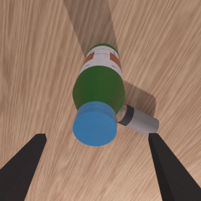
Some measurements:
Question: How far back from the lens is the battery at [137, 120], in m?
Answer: Close to 0.259 metres.

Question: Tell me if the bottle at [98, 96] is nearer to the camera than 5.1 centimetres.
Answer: Nope

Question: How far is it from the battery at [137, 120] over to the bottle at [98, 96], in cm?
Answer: roughly 14.9 centimetres

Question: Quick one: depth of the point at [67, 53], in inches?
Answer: Roughly 9.6 inches from the viewpoint.

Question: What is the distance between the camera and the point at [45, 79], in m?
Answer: Around 0.266 metres.

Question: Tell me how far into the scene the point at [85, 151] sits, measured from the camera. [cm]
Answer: Approximately 34.3 centimetres.

